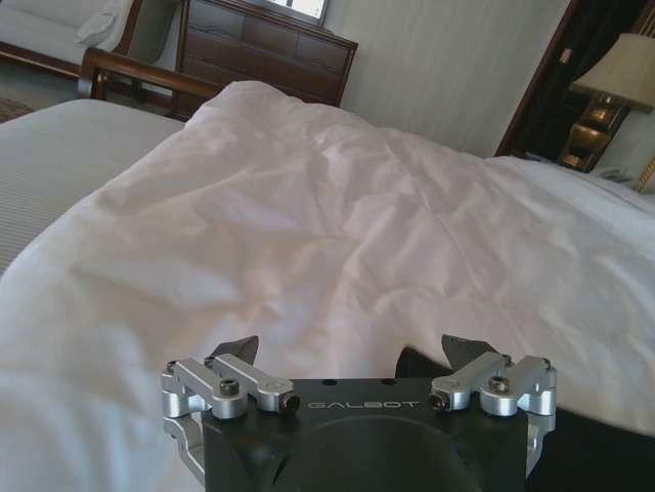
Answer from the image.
1. Which one is closer up, the spot at x=266, y=47 or the spot at x=312, y=112?
spot at x=312, y=112
2. Is the spot at x=318, y=53 less than 1m out from the lens? (yes/no)
No
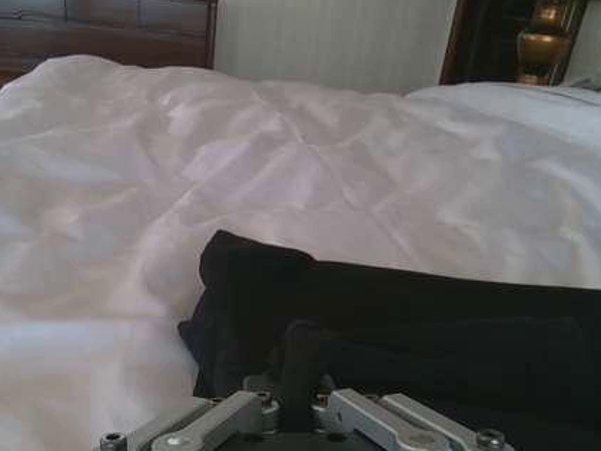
3. Which one is closer up, the spot at x=447, y=282 or the spot at x=20, y=19?
spot at x=447, y=282
4. Is the spot at x=408, y=179 less than 0.4m out from the lens? (yes/no)
No
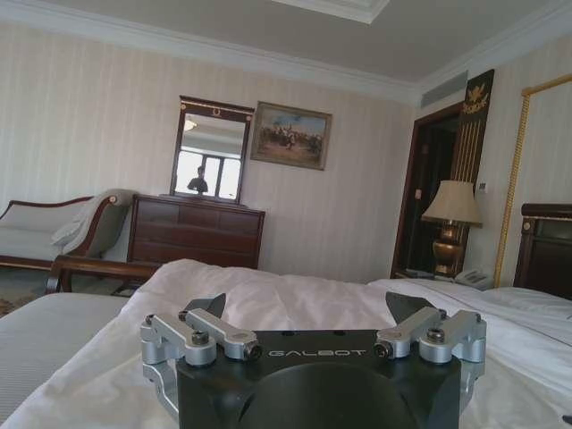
5. Which one is closer up, the spot at x=113, y=324 or the spot at x=49, y=46?
spot at x=113, y=324
6. Is the spot at x=469, y=279 less than 3m out from the lens? (yes/no)
Yes
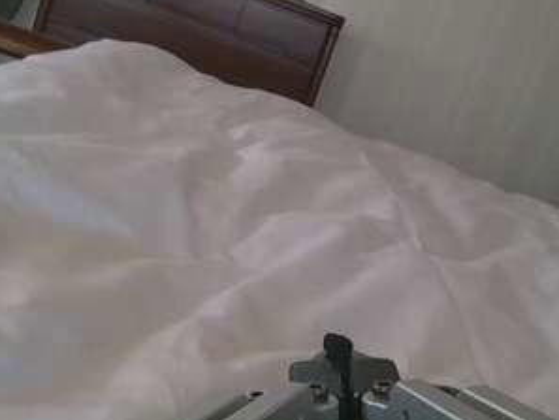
7. Which one is closer up, the spot at x=302, y=189 or the spot at x=360, y=34?
spot at x=302, y=189
8. Is the spot at x=279, y=356 less than 0.2m out from the lens? (yes/no)
No
